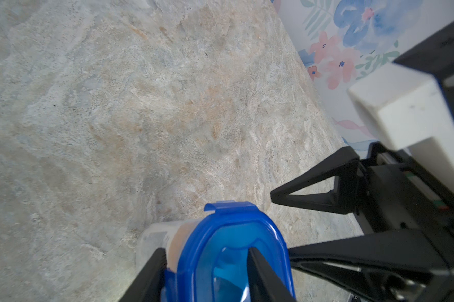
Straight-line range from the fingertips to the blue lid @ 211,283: 1.3 centimetres.
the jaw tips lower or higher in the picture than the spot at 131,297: Higher.
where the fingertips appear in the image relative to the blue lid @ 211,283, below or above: Above.
